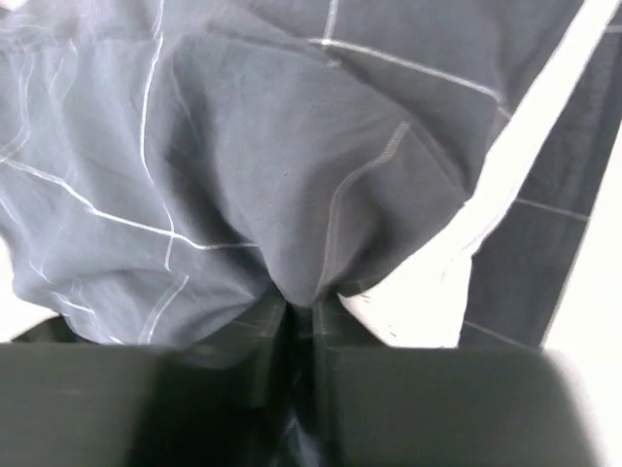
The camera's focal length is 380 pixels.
(1) Distance of the spot at pixel (543, 396) from the lens?
[A] 1.6 centimetres [B] 0.8 centimetres [C] 3.1 centimetres [D] 0.4 centimetres
Solution: [C] 3.1 centimetres
(2) In terms of distance from the camera, does the spot at pixel (226, 346) exceed the spot at pixel (456, 358)?
[A] Yes [B] No
Solution: [A] Yes
(3) Range to the spot at pixel (188, 191)?
[A] 12.5 centimetres [B] 27.0 centimetres
Solution: [A] 12.5 centimetres
(4) Who's closer to the camera, the spot at pixel (264, 398) or the spot at pixel (276, 337)?
[A] the spot at pixel (264, 398) [B] the spot at pixel (276, 337)
Solution: [A] the spot at pixel (264, 398)
(5) So how far is the spot at pixel (543, 396) from the spot at pixel (276, 337)?
[A] 3.4 centimetres [B] 11.2 centimetres [C] 6.1 centimetres
Solution: [C] 6.1 centimetres
